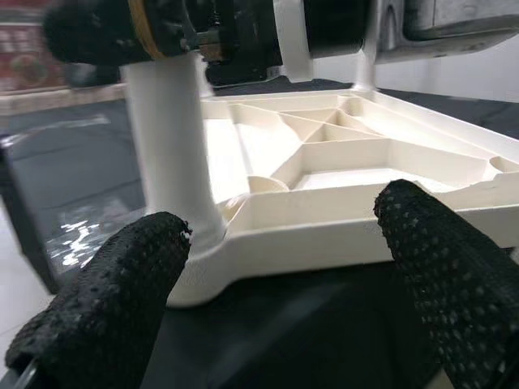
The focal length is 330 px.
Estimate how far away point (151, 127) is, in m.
0.157
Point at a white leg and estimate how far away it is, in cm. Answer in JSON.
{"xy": [163, 96], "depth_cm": 14.8}
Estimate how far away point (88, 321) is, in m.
0.056
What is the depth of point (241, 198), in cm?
20.6
